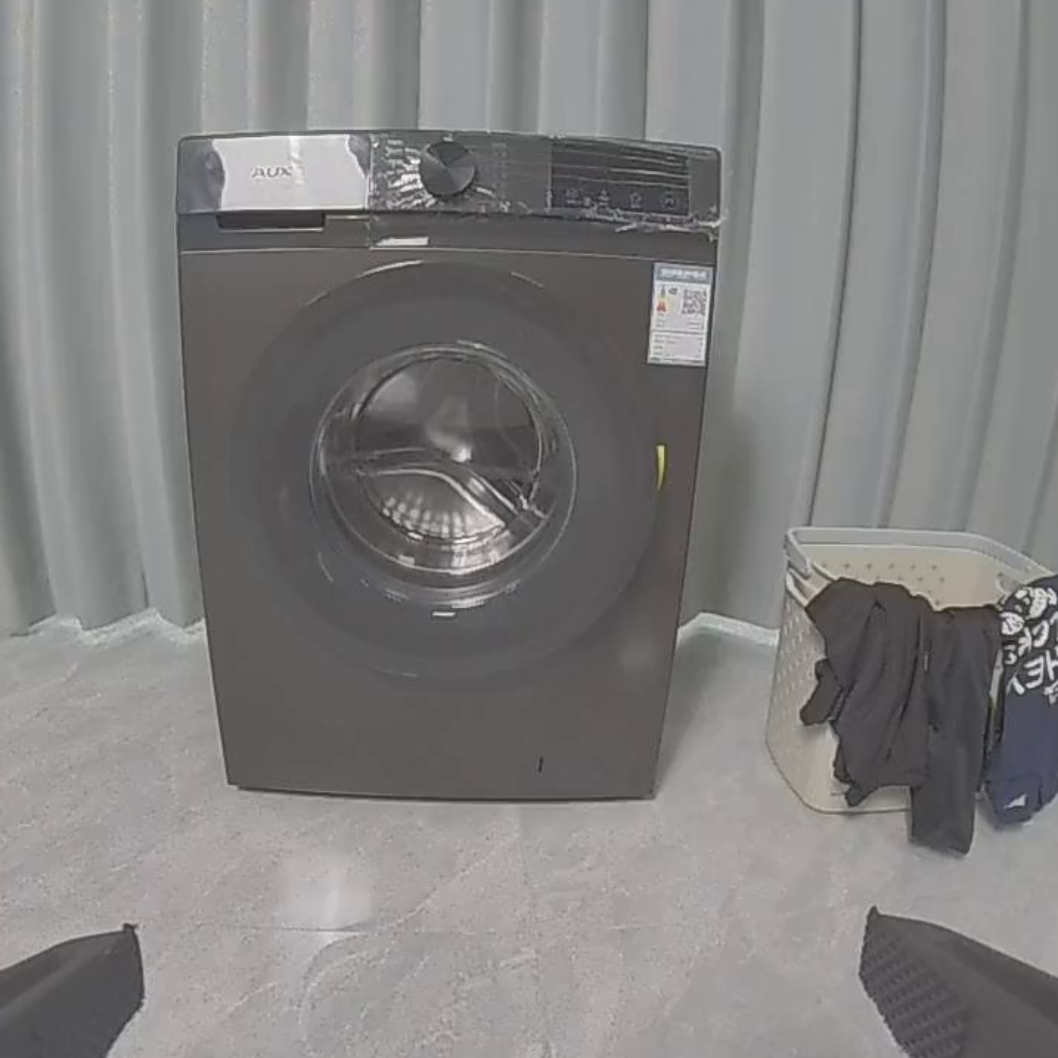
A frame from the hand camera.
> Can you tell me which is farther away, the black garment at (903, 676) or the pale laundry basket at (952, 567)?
Probably the pale laundry basket.
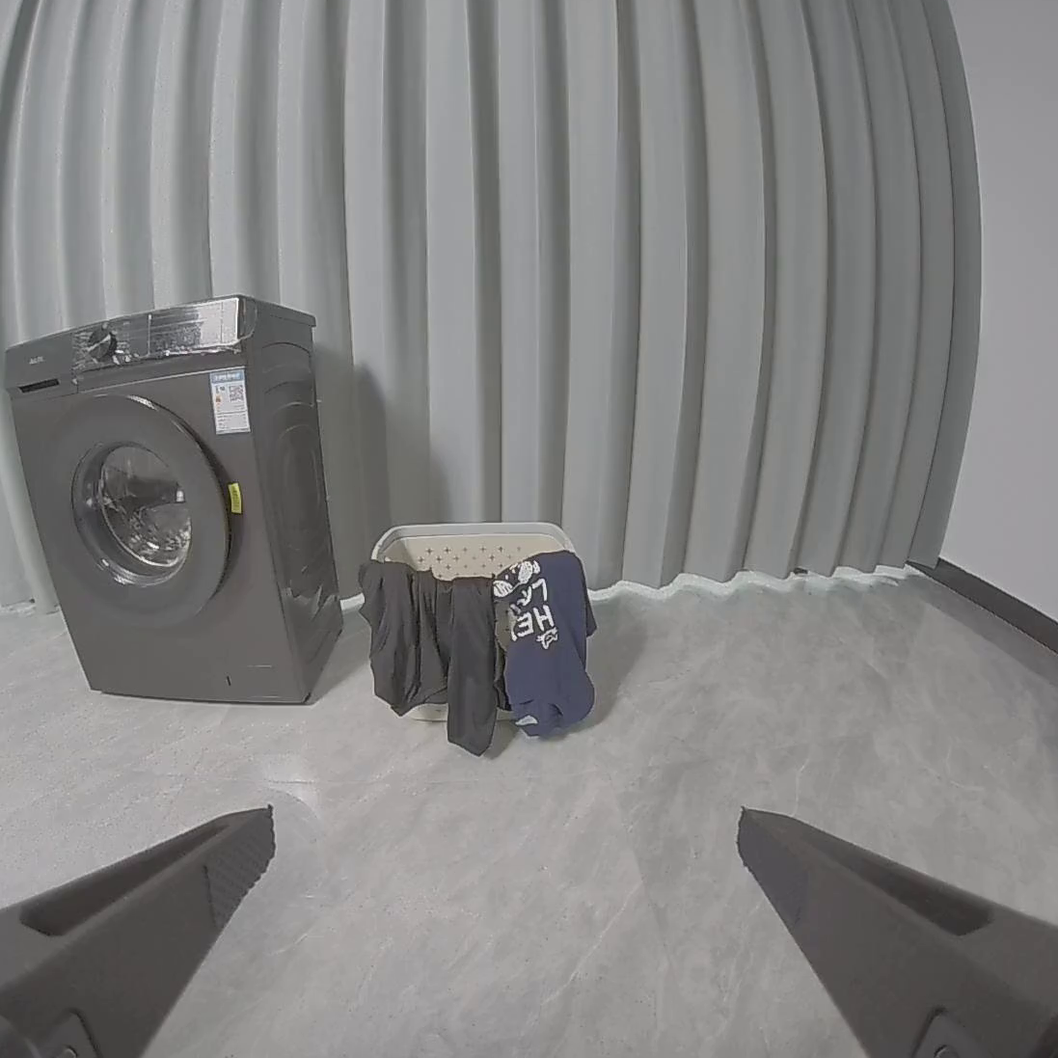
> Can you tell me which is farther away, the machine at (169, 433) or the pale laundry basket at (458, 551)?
Probably the pale laundry basket.
